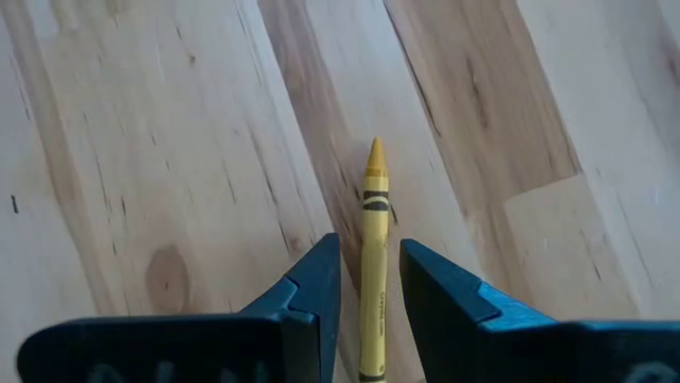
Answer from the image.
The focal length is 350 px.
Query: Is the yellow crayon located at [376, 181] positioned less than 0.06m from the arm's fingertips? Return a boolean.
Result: true
